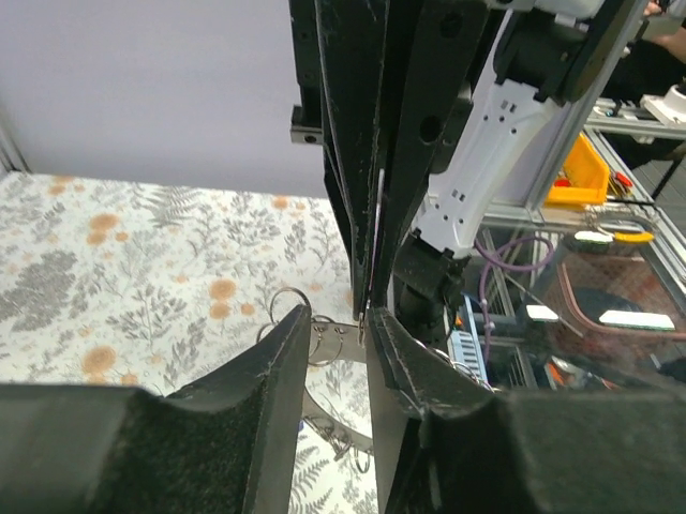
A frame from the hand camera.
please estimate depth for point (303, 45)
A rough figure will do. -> 15 centimetres
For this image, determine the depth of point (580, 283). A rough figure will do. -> 71 centimetres
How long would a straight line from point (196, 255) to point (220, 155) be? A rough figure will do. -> 23 centimetres
